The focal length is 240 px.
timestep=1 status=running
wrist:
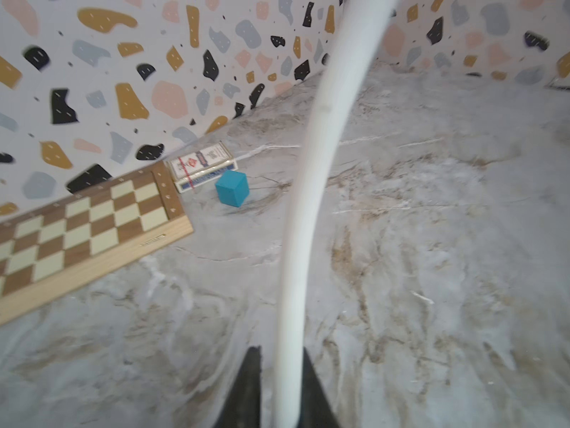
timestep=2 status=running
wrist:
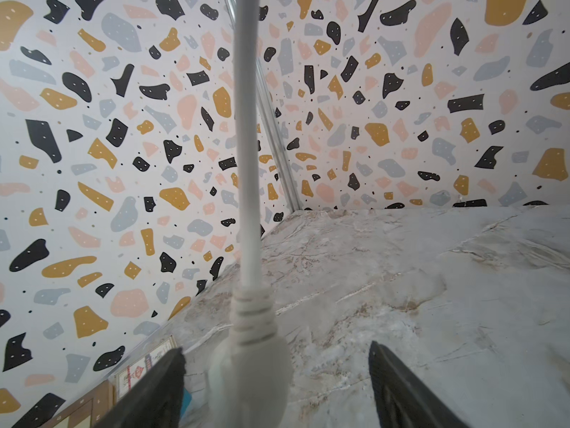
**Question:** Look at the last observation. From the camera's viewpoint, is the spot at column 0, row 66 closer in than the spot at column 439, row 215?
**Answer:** Yes.

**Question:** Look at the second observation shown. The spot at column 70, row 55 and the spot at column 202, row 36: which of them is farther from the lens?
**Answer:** The spot at column 202, row 36, by depth.

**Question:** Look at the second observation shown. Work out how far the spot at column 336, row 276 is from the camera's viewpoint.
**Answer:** That's 410 millimeters.

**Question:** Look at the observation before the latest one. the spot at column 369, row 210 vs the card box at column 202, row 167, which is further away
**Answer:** The card box at column 202, row 167 is farther.

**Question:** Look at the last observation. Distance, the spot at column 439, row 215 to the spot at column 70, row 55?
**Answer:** Just about 690 millimeters.

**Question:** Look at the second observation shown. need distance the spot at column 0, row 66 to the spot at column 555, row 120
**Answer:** It comes to 827 millimeters.

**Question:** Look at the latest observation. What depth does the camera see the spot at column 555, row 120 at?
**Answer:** About 404 millimeters.

